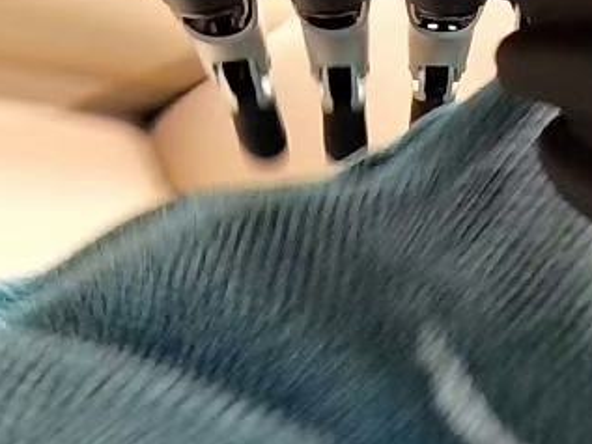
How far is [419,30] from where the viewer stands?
158 millimetres

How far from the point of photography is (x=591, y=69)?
0.056 m

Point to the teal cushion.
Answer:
[277,381]

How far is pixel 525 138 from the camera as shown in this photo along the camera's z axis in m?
0.096

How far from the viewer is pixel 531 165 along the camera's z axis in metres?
0.095
